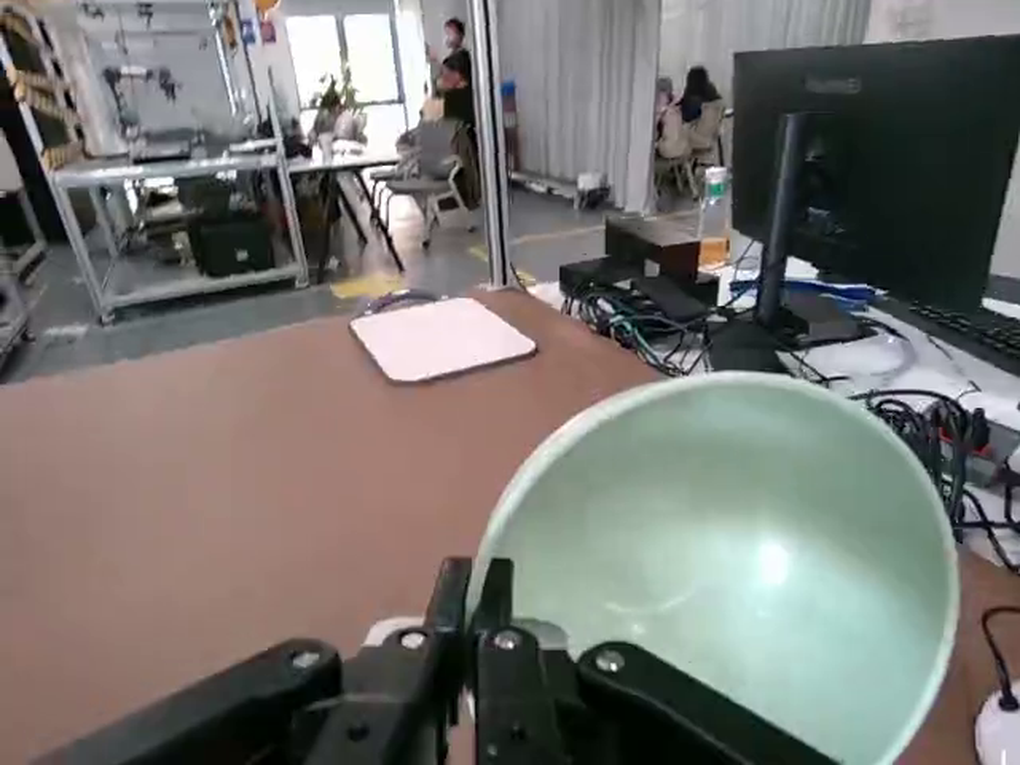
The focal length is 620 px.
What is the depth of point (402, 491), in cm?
65.3
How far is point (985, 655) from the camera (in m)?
0.441
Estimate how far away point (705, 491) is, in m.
0.174
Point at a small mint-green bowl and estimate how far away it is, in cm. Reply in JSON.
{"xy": [735, 525], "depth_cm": 17.7}
